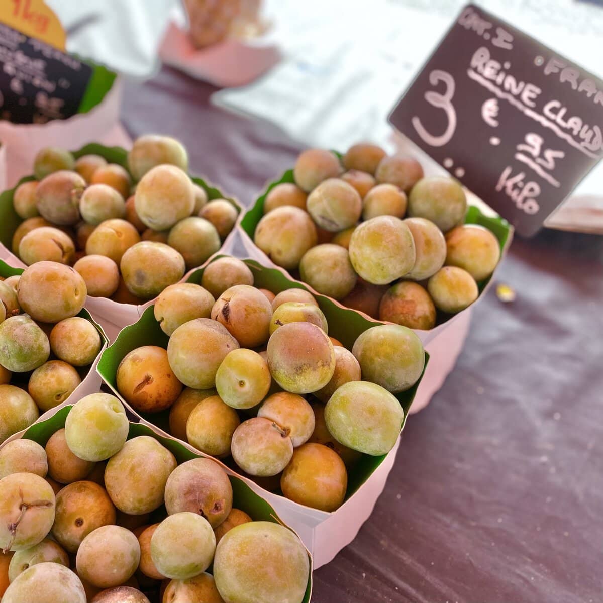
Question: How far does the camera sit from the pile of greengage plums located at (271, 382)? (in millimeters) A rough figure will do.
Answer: roughly 437mm

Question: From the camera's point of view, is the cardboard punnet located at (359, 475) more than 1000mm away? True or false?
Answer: false

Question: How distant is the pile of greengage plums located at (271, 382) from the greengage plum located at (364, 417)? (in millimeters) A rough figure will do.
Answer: roughly 54mm

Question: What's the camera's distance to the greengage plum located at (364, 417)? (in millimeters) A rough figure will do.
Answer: roughly 416mm

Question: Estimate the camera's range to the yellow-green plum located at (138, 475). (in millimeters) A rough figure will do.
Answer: roughly 407mm

